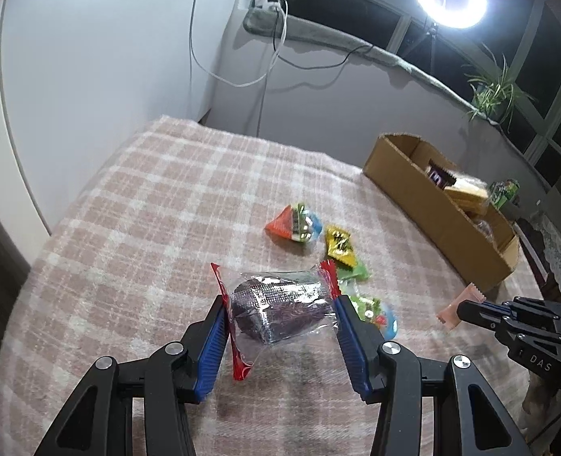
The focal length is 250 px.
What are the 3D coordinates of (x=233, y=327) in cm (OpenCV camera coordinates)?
(-2.0, 4.1, 9.6)

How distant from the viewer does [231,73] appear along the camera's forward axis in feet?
1.959

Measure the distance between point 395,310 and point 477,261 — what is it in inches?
5.66

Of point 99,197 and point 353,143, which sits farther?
point 353,143

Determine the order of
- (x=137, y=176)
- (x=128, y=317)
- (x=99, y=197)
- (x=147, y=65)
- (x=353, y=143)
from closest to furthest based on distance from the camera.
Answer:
(x=128, y=317) → (x=99, y=197) → (x=137, y=176) → (x=147, y=65) → (x=353, y=143)

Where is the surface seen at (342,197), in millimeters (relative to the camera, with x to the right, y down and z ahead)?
(73, -36, 285)

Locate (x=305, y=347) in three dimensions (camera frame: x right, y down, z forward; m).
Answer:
(0.017, 0.080, 0.153)

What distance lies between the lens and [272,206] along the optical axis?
0.790 feet

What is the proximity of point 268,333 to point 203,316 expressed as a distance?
0.252 ft

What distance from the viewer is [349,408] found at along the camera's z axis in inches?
5.06

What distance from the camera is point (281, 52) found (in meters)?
0.552

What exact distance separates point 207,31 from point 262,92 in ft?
0.906

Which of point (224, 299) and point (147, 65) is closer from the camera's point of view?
point (224, 299)

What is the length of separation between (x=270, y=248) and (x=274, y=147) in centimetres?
16.5

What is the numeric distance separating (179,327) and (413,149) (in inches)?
18.38

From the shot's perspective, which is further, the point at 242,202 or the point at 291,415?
the point at 242,202

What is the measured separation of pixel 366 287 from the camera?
20.5 cm

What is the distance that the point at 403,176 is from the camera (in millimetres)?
291

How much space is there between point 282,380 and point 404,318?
12.6cm

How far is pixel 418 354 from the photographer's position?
0.168 m

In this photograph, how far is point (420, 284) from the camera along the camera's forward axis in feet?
0.744

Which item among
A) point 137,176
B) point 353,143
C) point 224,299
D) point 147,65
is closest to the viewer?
point 224,299

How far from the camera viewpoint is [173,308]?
0.148m
